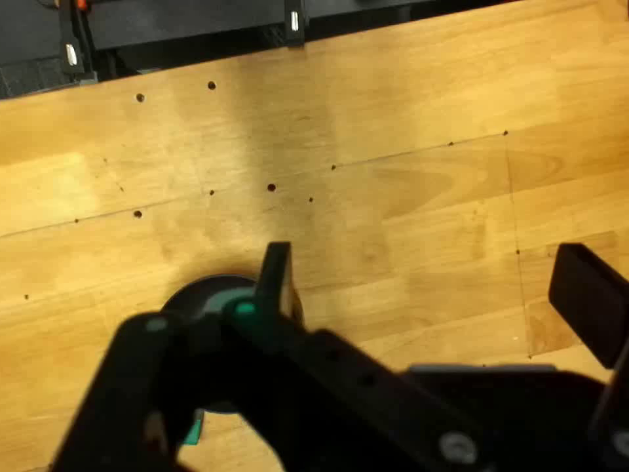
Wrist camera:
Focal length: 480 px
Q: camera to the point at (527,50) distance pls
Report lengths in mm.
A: 563
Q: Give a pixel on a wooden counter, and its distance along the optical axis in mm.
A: (428,196), 592 mm
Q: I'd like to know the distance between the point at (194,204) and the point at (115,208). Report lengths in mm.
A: 93
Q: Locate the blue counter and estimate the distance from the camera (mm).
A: Blue counter not visible
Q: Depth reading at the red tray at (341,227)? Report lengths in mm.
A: No red tray in this image
